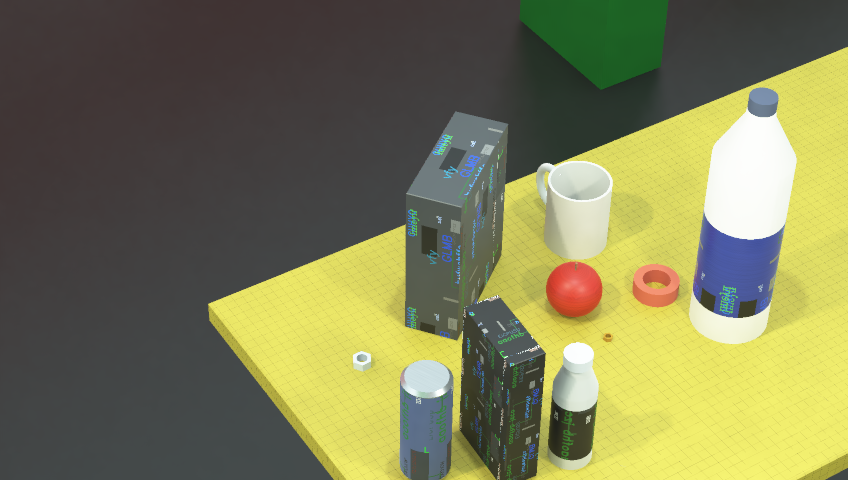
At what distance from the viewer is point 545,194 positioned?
224.8cm

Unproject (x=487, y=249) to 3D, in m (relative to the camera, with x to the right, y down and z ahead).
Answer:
(0.072, 0.011, 2.134)

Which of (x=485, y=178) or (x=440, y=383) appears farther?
(x=485, y=178)

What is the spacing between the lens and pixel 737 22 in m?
3.759

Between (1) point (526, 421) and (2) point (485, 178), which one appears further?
(2) point (485, 178)

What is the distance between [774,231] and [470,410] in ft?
1.236

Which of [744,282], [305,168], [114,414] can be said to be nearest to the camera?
[744,282]

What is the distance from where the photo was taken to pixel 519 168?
11.174 feet

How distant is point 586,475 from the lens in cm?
195.5

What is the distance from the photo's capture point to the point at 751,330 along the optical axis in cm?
209.6

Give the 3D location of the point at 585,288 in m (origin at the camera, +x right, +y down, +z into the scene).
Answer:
(0.179, 0.054, 2.095)

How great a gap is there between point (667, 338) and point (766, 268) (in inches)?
5.67

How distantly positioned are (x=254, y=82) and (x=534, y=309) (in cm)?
156.3

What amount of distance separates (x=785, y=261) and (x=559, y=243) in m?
0.266

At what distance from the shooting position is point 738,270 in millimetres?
2031

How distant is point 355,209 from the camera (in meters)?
3.315

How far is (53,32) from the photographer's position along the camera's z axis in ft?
12.159

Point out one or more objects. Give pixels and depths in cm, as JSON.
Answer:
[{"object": "nut", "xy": [362, 357], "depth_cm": 207.4}, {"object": "mug", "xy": [575, 208], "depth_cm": 215.5}]
